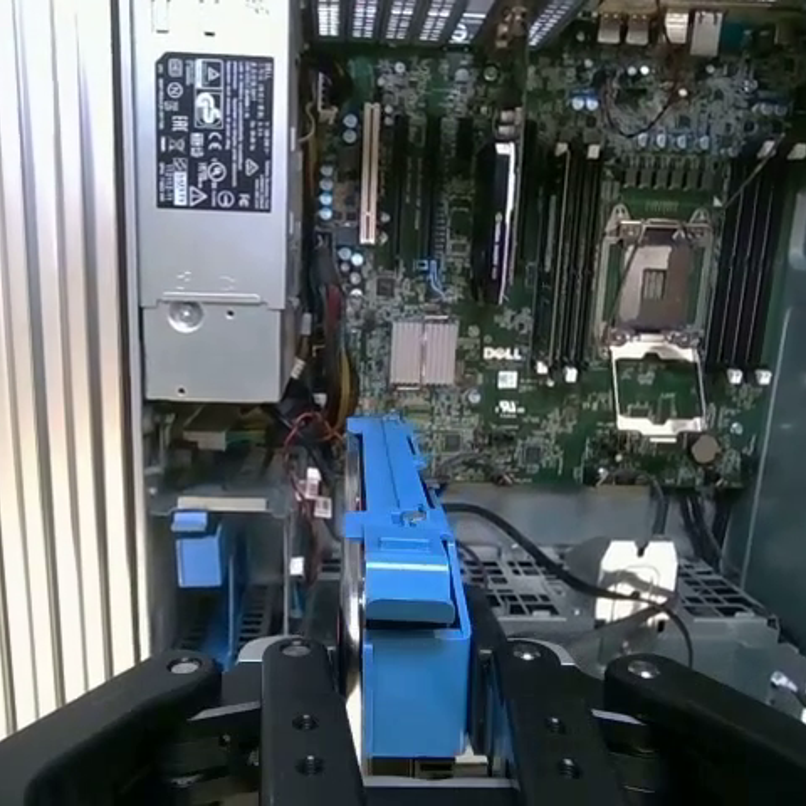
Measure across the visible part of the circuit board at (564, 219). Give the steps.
Actual size ~ 29.4 cm
Opposite edges: (559, 480), (568, 35)
Size in pixels = sqrt((568 - 559)**2 + (480 - 35)**2) = 445 px
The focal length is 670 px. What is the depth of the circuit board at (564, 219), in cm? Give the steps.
Depth = focal length * actual size / size in pixels = 670 * 29.4 / 445 = 44.3 cm
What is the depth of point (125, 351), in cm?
30.2
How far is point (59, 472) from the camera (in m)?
0.486
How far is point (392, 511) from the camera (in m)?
0.160
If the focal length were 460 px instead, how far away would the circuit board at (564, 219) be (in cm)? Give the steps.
Depth = focal length * actual size / size in pixels = 460 * 29.4 / 445 = 30.4 cm
